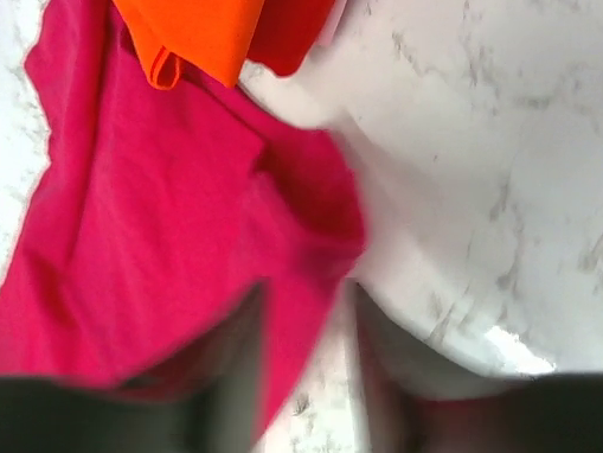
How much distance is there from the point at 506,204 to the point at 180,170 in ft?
0.590

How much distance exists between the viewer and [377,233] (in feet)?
0.634

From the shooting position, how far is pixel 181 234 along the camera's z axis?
0.274 m

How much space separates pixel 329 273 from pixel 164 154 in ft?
0.439

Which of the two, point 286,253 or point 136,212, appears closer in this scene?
point 286,253

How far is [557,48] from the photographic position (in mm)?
144

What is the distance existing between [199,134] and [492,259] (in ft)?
0.544

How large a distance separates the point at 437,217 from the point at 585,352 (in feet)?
0.218

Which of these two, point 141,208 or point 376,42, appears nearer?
point 376,42

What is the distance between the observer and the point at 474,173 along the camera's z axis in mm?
165

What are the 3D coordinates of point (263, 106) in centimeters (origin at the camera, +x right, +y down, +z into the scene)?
(-1.9, -6.0, 23.0)

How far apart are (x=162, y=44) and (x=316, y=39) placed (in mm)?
61

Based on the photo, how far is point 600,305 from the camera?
14.2 centimetres

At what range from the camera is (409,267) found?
0.606 feet

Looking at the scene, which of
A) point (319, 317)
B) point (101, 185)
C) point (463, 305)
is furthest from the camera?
point (101, 185)

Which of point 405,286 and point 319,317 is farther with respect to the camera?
point 319,317

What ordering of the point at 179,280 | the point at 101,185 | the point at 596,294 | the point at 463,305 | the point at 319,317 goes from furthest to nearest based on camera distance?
the point at 101,185 → the point at 179,280 → the point at 319,317 → the point at 463,305 → the point at 596,294

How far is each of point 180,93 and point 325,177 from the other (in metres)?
0.109

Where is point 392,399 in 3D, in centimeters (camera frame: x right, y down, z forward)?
(1.3, 2.5, 6.6)

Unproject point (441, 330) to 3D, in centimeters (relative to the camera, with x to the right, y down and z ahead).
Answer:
(5.4, 4.0, 17.8)

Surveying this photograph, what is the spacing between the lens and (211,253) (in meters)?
0.259

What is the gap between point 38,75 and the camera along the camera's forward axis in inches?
14.95

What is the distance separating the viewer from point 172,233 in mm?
279
